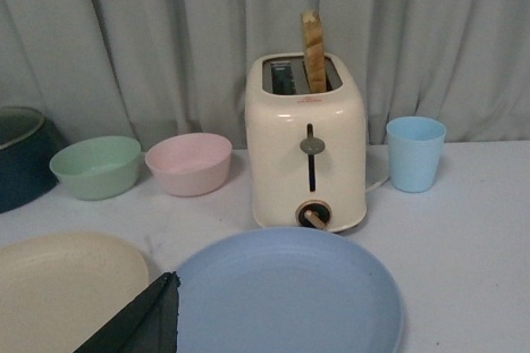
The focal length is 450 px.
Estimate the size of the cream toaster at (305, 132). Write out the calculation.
Real span ≈ 18.6 cm
Endpoints: (305, 73), (305, 226)
Apparent span = 226 - 73 = 153 px
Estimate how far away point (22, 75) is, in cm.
64.0
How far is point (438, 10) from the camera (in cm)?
59.6
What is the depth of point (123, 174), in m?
0.62
